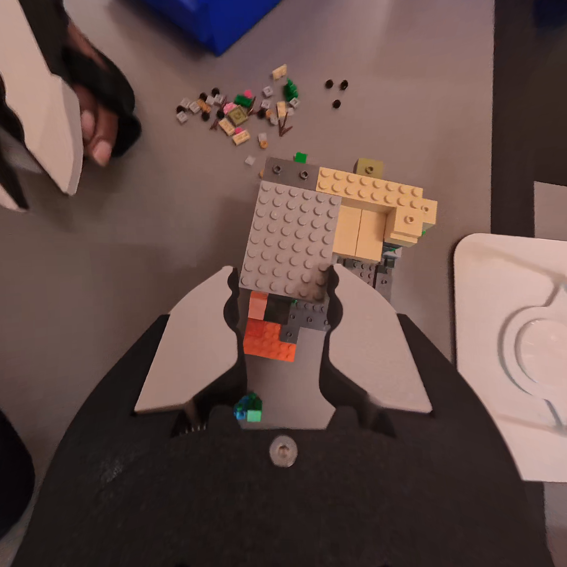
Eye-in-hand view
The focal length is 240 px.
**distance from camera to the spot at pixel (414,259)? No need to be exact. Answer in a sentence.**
The spot at pixel (414,259) is at a depth of 24 cm.

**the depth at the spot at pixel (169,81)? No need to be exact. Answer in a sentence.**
The range from the camera to the spot at pixel (169,81) is 25 cm.

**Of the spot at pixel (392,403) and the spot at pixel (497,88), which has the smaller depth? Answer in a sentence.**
Of the spot at pixel (392,403) and the spot at pixel (497,88), the lower depth value goes to the spot at pixel (392,403).

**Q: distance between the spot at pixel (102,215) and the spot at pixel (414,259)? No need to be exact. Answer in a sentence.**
Between the spot at pixel (102,215) and the spot at pixel (414,259), the distance is 31 cm.

